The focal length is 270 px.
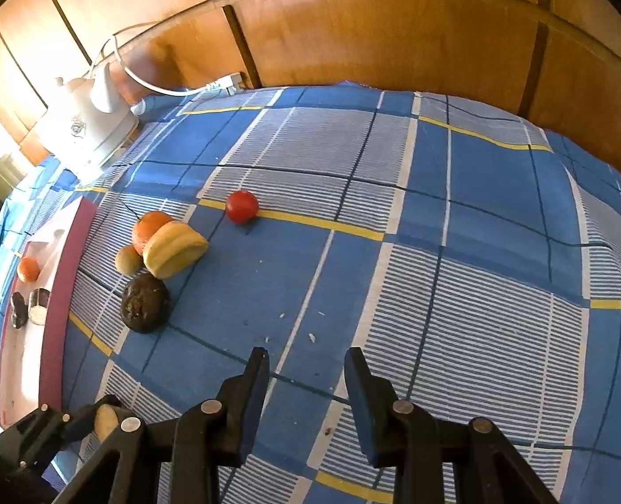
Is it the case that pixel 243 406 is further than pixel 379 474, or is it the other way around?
pixel 379 474

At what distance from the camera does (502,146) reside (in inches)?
8.32

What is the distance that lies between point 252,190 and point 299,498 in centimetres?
22.9

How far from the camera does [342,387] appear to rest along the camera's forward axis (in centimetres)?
13.8

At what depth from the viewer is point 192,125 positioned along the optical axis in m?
0.318

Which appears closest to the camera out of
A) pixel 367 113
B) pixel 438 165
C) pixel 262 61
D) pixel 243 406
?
pixel 243 406

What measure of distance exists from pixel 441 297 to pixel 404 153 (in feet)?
0.434

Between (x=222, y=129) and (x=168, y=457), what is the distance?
325mm

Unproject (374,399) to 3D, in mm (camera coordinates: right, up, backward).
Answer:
(21, -48, -79)

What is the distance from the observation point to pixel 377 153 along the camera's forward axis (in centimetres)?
22.5

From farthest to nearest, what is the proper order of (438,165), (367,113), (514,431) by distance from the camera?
(367,113) → (438,165) → (514,431)

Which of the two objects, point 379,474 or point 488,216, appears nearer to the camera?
point 379,474

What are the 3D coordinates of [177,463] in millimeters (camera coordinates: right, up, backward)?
(-33, -50, -45)

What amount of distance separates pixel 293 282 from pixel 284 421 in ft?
0.288

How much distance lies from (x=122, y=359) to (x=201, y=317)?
8.1 cm

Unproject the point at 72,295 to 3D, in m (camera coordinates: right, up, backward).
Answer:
(-0.257, -0.038, -0.209)

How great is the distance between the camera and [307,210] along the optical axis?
0.206 meters

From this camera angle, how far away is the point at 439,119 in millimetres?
240

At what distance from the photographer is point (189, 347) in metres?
0.165

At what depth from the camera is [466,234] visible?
0.565 feet

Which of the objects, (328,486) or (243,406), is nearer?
(243,406)

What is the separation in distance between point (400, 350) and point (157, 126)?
45.1 centimetres

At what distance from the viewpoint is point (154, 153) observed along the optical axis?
0.983ft
